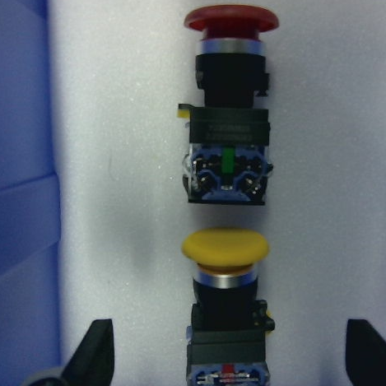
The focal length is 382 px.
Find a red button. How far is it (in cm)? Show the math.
Pixel: (231, 19)
Endpoints: (184, 21), (278, 22)
Size in pixels = √((278 − 184)² + (22 − 21)²) = 94 px
Actual size ≈ 3.7 cm
Depth = focal length × actual size / size in pixels = 382 × 3.7 / 94 = 15.0 cm
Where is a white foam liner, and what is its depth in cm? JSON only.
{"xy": [333, 198], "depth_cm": 18.7}
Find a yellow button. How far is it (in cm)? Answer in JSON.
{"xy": [225, 248], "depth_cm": 16.4}
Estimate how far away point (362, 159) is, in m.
0.184
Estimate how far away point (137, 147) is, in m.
0.183
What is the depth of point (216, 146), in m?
0.154
